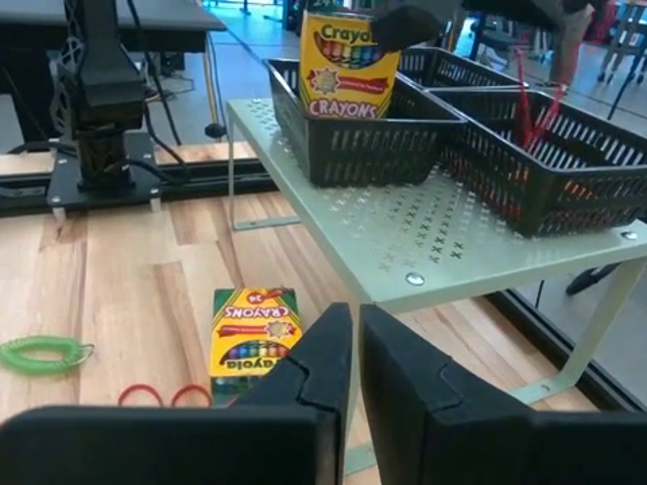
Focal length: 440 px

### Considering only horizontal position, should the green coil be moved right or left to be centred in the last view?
right

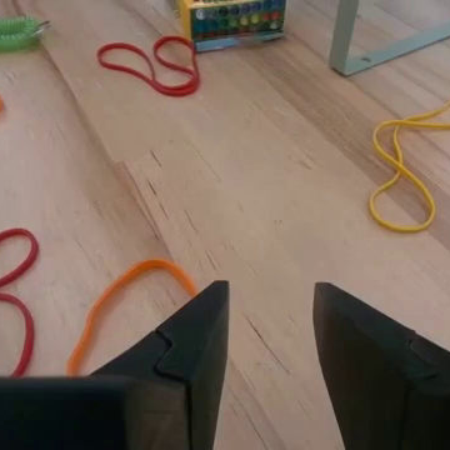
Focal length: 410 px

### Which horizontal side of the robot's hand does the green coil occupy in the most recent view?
left

